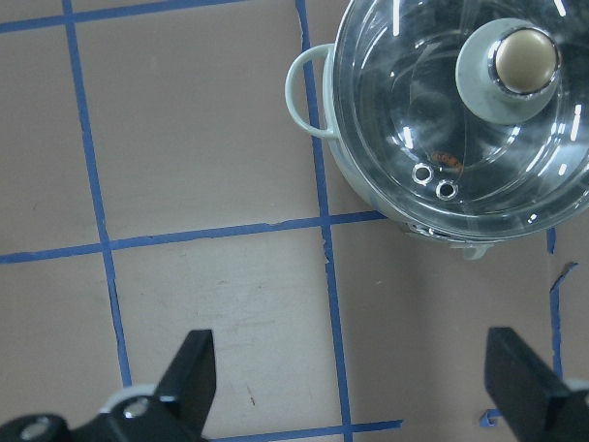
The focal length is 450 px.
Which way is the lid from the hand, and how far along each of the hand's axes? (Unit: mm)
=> Right by 92 millimetres, then up by 90 millimetres, then forward by 168 millimetres.
